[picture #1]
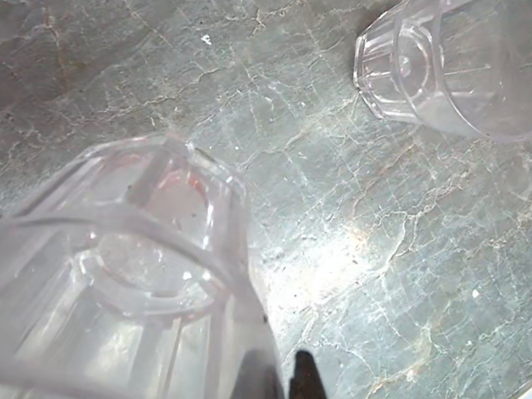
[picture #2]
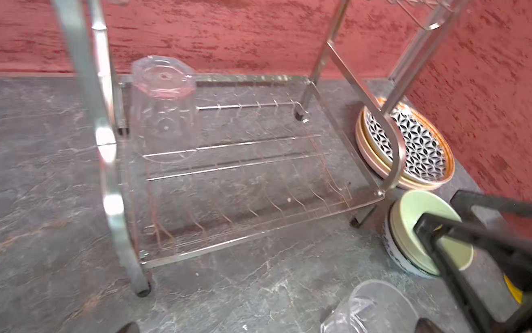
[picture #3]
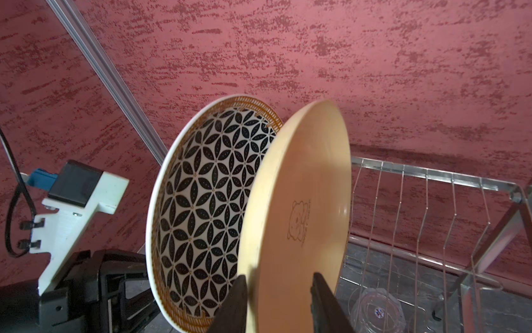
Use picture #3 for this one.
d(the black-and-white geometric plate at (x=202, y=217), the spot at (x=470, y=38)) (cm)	33
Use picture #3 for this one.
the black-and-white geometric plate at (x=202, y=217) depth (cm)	20
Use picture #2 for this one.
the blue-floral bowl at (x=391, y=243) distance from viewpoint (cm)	37
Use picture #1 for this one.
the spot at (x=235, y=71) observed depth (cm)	25
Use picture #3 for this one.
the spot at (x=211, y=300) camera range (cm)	20
